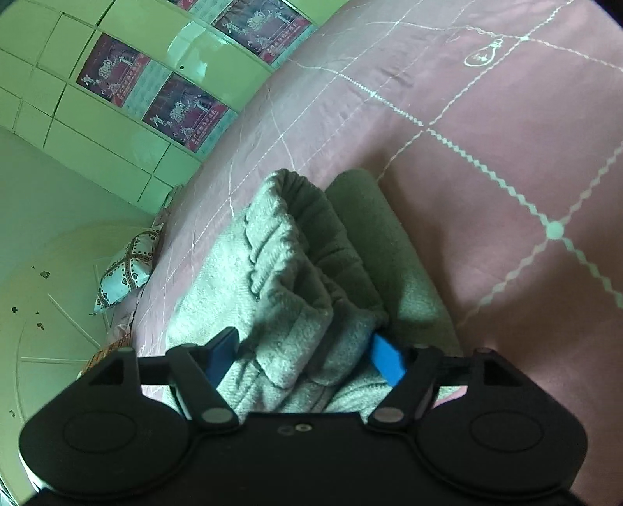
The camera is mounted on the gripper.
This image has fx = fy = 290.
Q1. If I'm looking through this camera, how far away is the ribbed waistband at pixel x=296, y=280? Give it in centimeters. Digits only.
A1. 14.2

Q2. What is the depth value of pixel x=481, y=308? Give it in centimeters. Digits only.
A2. 11.8

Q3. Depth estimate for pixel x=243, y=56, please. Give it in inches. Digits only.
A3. 55.9

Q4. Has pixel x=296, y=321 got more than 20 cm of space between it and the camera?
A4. nope

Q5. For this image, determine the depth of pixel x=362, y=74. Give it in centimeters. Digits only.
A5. 35.8

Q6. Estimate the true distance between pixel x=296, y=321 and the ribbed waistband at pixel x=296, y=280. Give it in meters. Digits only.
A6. 0.024

